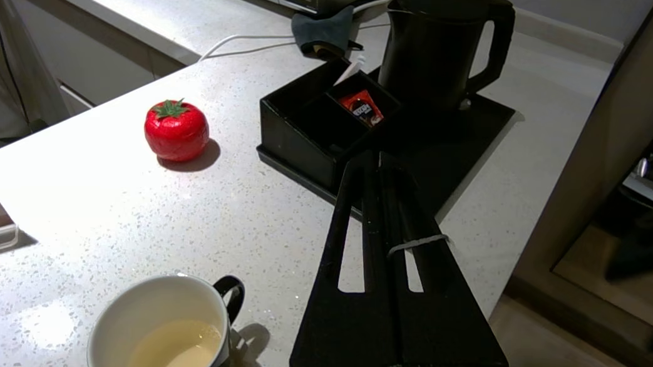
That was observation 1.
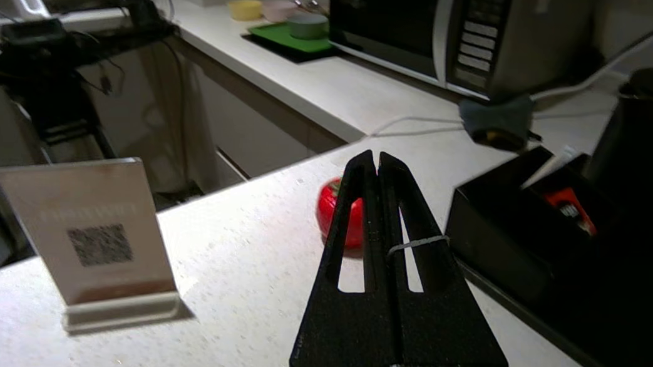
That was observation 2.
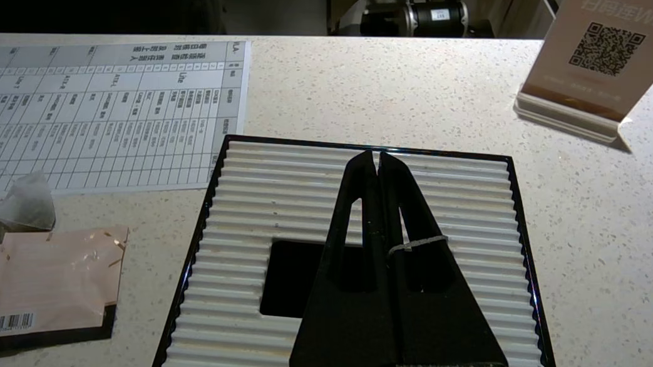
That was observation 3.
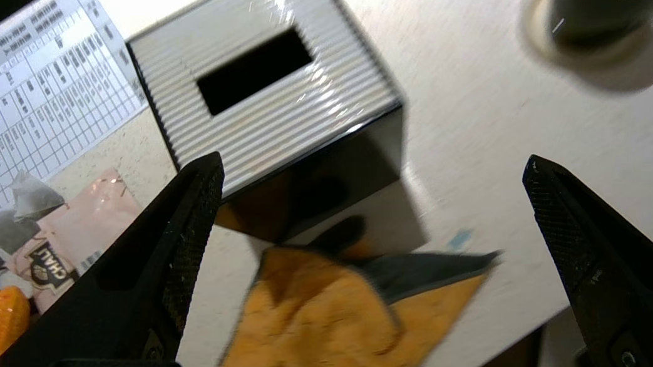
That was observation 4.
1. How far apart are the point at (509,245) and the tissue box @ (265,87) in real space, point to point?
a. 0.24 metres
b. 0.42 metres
a. 0.24 metres
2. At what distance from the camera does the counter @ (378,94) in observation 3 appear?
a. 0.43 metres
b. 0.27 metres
a. 0.43 metres
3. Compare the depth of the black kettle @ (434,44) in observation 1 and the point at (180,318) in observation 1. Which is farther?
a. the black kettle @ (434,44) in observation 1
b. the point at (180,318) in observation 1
a. the black kettle @ (434,44) in observation 1
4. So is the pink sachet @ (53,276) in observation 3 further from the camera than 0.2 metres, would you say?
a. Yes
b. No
a. Yes
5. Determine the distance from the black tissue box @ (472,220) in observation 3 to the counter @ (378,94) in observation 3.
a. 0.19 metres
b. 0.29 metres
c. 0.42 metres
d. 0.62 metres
b. 0.29 metres
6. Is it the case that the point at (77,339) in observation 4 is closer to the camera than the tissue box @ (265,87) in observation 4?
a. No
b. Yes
b. Yes
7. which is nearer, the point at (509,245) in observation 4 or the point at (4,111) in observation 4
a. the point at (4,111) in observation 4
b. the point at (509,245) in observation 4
b. the point at (509,245) in observation 4
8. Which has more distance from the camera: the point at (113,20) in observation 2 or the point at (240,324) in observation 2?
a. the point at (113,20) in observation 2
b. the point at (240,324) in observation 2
a. the point at (113,20) in observation 2
